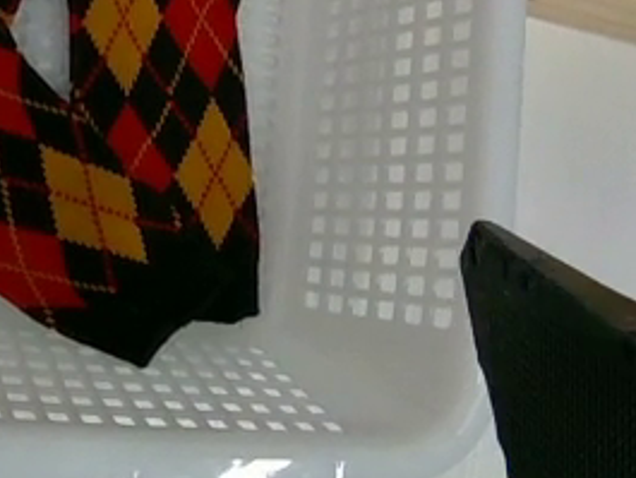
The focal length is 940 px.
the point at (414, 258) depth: 35.7 centimetres
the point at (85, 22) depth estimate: 36.0 centimetres
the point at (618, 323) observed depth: 10.8 centimetres
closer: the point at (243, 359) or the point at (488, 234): the point at (488, 234)
